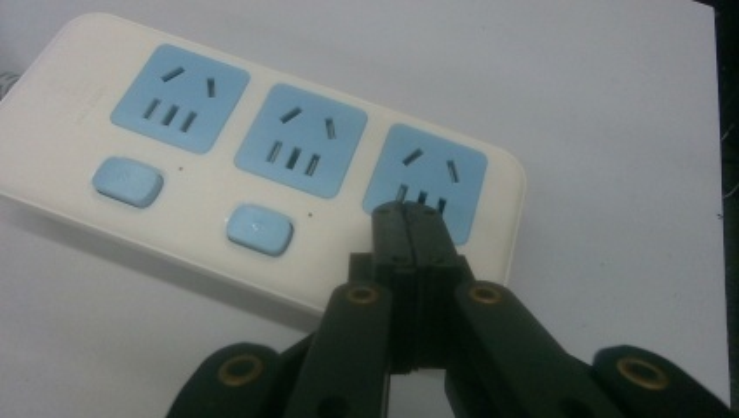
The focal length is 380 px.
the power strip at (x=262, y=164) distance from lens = 0.116 m
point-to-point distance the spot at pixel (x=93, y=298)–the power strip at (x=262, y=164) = 0.075 m
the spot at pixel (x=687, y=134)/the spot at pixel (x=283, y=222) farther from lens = the spot at pixel (x=687, y=134)
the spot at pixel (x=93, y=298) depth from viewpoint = 0.126 m
